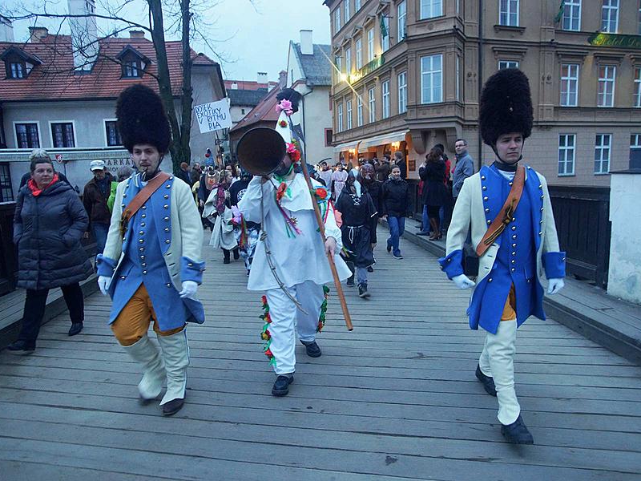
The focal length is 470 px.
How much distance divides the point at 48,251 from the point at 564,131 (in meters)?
23.9

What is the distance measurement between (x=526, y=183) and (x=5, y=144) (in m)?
28.7

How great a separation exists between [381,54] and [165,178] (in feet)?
76.1

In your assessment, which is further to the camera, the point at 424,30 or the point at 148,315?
the point at 424,30

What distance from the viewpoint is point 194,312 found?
3.34 metres

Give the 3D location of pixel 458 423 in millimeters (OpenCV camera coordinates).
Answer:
(901, 1193, 3044)

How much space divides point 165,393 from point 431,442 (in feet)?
6.52

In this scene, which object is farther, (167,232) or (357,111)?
(357,111)

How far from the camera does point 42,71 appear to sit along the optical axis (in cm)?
1203

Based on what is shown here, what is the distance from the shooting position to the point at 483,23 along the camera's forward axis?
2096 centimetres

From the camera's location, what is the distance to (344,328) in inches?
199

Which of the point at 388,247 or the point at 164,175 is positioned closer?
the point at 164,175

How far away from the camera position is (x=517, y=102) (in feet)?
9.77

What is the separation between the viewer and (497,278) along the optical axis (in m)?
2.93

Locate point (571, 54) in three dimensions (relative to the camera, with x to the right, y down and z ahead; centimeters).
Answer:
(1209, -893, 2239)

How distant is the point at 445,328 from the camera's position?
495cm

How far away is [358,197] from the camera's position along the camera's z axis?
660 cm

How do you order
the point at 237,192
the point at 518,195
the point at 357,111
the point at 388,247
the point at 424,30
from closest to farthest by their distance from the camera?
the point at 518,195
the point at 237,192
the point at 388,247
the point at 424,30
the point at 357,111

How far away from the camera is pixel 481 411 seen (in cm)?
318

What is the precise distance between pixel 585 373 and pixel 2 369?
4939mm

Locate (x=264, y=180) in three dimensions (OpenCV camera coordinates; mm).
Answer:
(-420, -444, 3501)

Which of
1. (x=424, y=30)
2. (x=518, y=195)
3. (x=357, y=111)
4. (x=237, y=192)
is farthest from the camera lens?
(x=357, y=111)

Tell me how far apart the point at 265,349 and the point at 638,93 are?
27.5 metres
